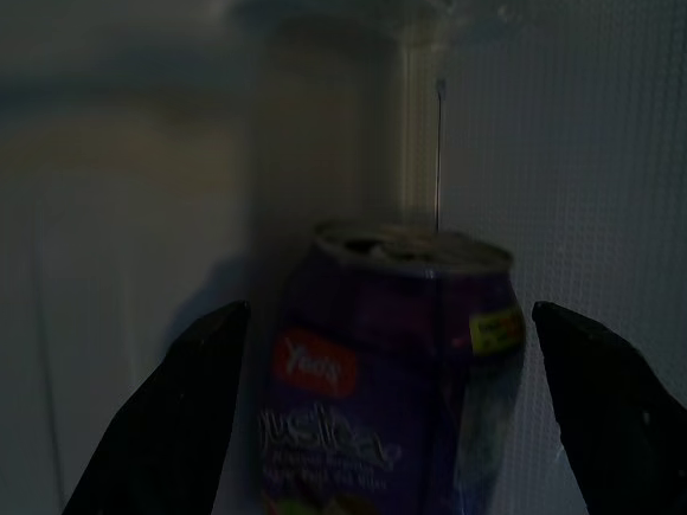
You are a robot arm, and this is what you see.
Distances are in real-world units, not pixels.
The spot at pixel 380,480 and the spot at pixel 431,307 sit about 3.4 centimeters from each other.
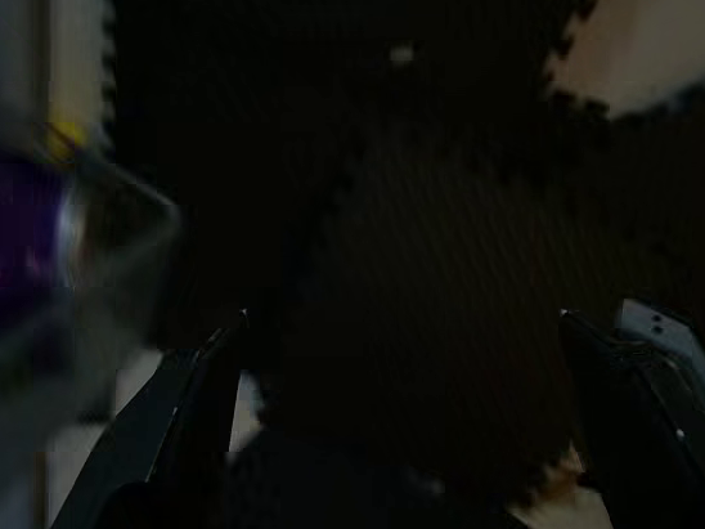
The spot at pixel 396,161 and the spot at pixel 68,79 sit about 56.9 centimeters from each other.
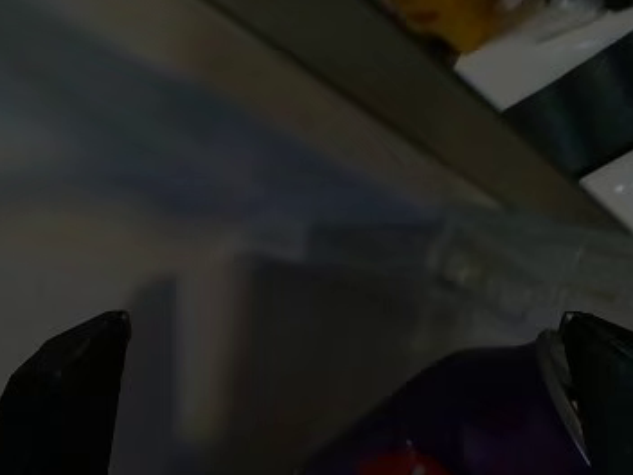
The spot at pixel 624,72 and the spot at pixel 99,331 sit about 86.0 centimeters from each other.
